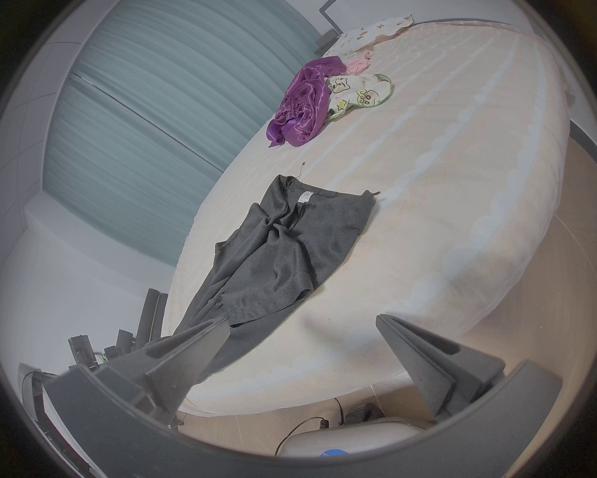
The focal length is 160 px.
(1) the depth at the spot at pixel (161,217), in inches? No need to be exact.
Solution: Measured from the camera, the spot at pixel (161,217) is 61 in away.
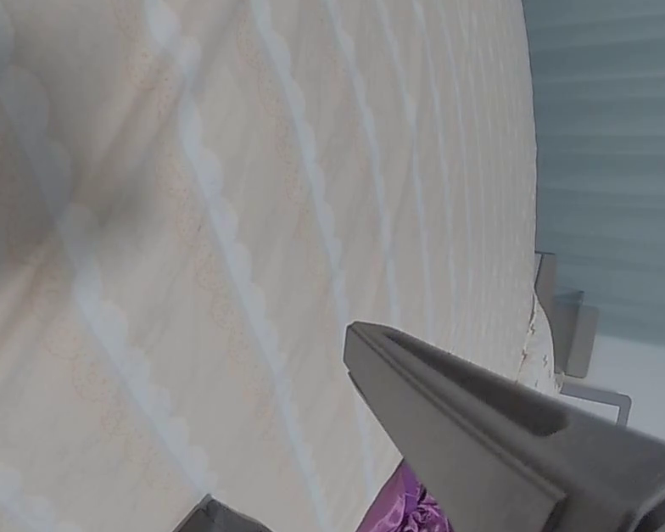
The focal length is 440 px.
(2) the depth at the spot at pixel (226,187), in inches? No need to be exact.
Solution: Measured from the camera, the spot at pixel (226,187) is 8 in away.
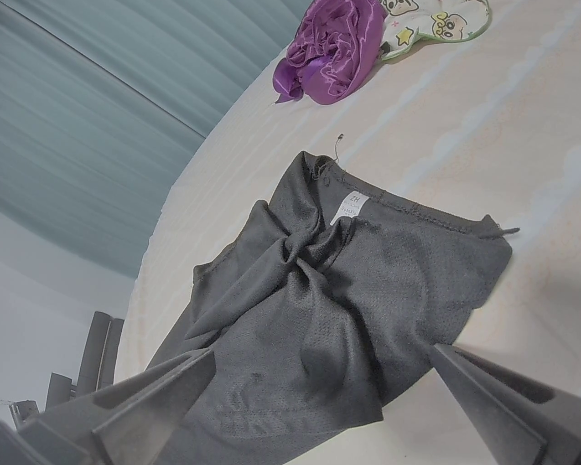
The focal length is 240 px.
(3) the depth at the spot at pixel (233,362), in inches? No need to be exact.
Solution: Measured from the camera, the spot at pixel (233,362) is 7 in away.
